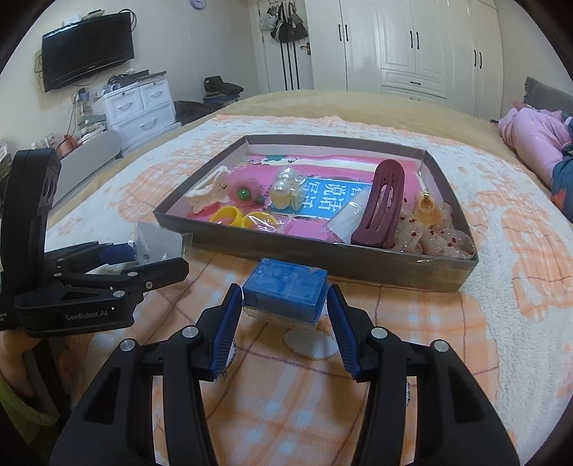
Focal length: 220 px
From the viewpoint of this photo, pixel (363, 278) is 16.0cm away.
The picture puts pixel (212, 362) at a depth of 6.2cm.
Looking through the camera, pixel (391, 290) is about 15.3cm away.
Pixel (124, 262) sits 16.6cm from the camera.
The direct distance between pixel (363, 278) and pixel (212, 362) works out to 13.0cm.
